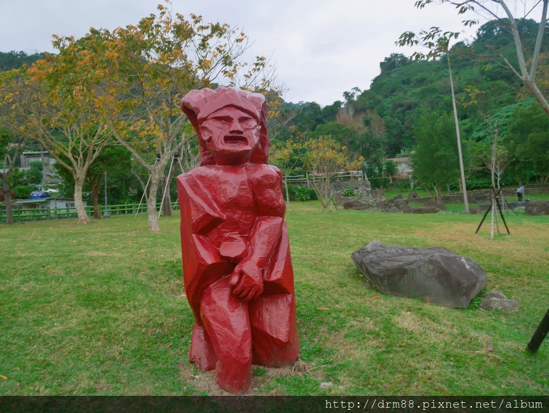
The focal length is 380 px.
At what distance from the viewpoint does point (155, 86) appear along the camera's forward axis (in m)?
11.5

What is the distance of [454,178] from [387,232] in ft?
49.4

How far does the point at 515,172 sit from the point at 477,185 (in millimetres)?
2796

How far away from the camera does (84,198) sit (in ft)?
91.1

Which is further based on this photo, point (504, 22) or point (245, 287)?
point (504, 22)

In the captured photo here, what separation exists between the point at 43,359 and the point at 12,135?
1681cm

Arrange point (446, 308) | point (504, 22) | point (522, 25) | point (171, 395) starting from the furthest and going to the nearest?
1. point (522, 25)
2. point (504, 22)
3. point (446, 308)
4. point (171, 395)

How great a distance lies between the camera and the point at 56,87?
12383mm

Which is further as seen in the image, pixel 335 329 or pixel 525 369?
pixel 335 329

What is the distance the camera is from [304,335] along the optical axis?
13.6 feet

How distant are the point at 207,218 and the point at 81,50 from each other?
1043 cm

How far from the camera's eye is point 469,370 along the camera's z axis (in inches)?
136

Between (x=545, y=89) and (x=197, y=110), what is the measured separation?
27.7 feet

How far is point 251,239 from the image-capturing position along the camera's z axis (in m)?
3.33

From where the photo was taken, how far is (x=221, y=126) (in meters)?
3.30

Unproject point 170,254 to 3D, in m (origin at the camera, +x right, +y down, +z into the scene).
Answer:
(-2.02, 0.93, 7.44)

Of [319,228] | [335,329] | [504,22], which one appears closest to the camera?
[335,329]

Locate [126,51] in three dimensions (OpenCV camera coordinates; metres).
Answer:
(-4.01, -4.19, 10.41)

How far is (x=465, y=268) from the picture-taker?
5.31 metres

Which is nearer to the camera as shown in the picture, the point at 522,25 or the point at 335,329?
the point at 335,329

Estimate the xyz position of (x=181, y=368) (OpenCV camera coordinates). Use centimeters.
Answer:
(-85, 147, 350)

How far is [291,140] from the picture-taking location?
25.4 metres

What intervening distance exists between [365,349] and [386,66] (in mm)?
67687
